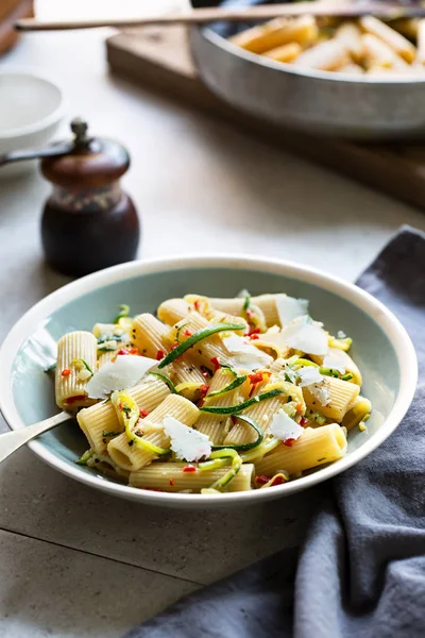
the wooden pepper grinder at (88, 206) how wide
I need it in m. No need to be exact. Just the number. 0.06
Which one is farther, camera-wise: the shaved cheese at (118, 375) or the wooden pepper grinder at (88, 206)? wooden pepper grinder
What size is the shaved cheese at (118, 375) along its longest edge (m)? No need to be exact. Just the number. 0.04
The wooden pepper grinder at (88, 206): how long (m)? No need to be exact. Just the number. 0.10
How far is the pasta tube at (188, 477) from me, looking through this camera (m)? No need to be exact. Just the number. 0.67
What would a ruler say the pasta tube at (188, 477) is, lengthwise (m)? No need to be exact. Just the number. 0.06
